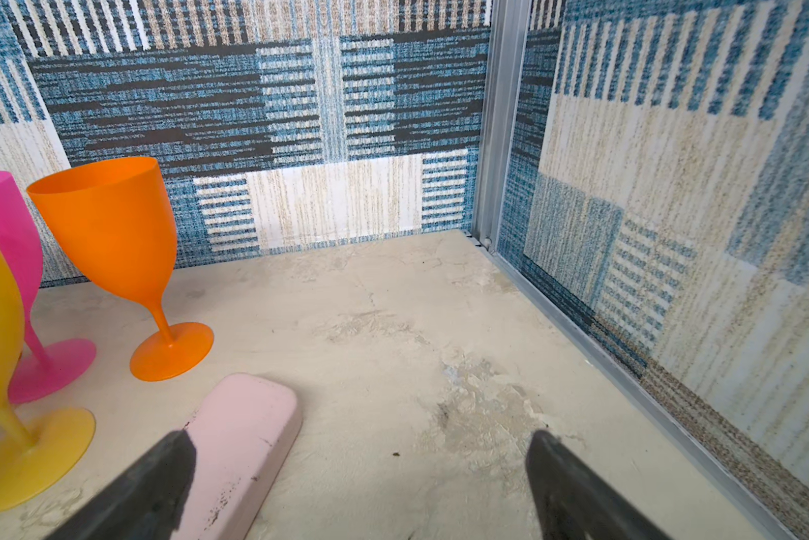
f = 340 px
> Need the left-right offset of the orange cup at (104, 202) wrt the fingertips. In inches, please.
left by 6.8
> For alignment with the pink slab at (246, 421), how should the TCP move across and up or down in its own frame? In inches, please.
left by 3.1 and down by 4.4
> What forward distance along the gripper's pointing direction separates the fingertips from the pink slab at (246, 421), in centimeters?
10.4
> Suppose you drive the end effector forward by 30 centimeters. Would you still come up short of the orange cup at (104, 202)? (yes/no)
No.
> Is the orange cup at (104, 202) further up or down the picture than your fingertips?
Up.
